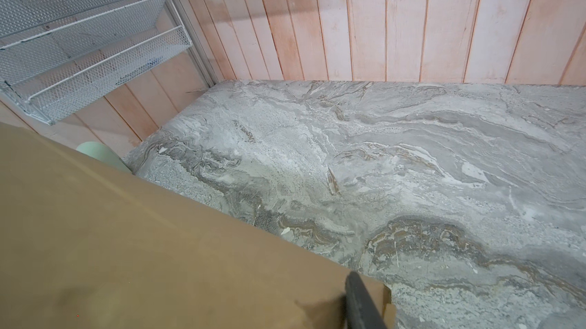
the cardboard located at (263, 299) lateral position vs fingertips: 0.014 m to the left
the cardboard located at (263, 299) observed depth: 0.068 m
